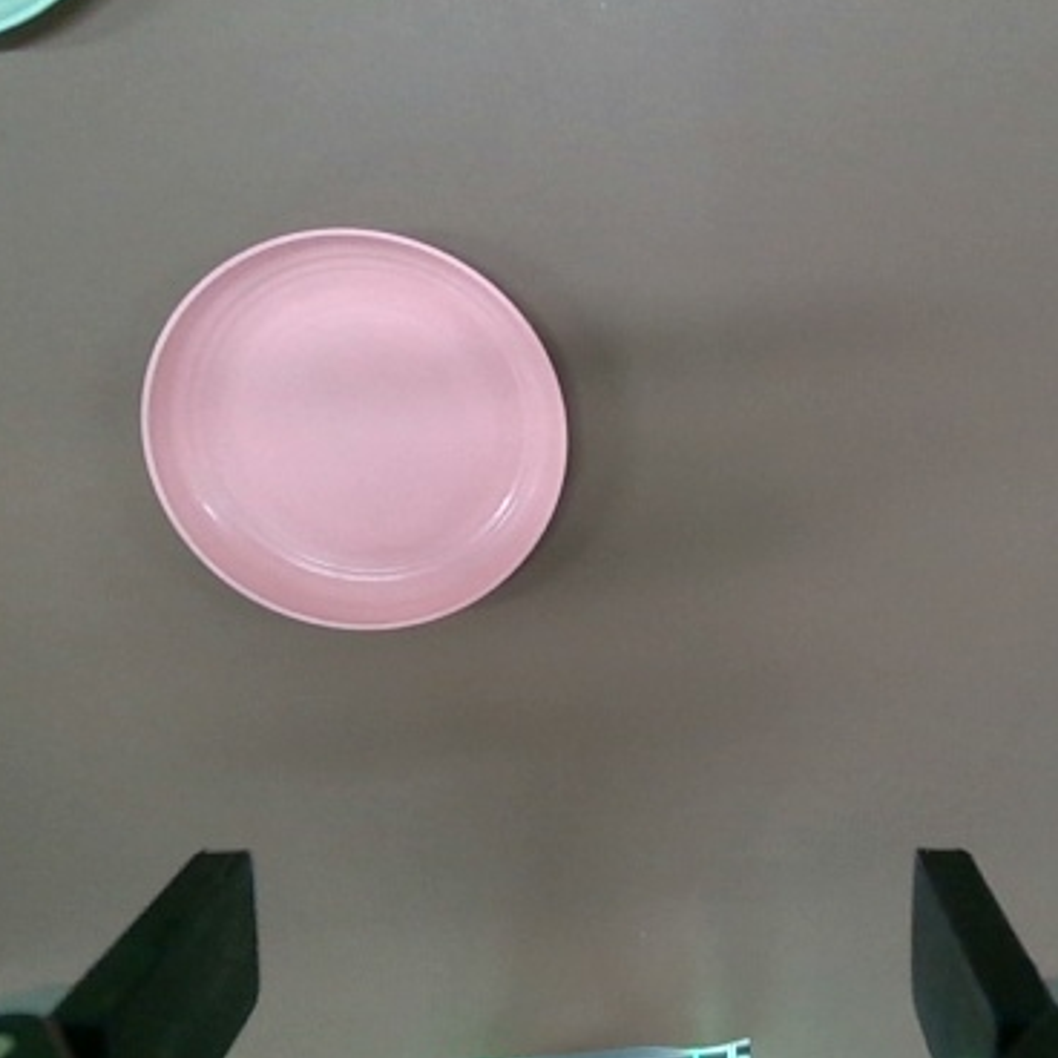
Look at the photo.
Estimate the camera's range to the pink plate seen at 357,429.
About 0.549 meters.
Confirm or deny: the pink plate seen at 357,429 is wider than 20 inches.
no
